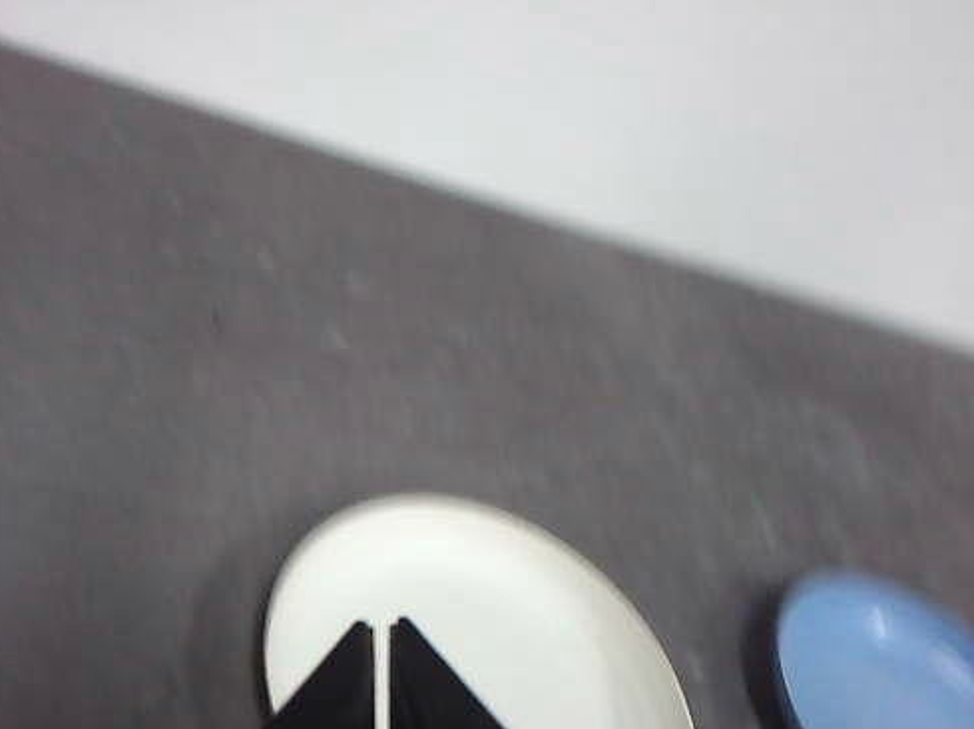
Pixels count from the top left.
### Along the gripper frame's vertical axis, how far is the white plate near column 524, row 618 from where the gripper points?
Down 17.8 centimetres.

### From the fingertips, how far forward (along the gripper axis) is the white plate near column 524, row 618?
Approximately 28.9 centimetres.

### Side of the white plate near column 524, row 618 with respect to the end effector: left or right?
Right.

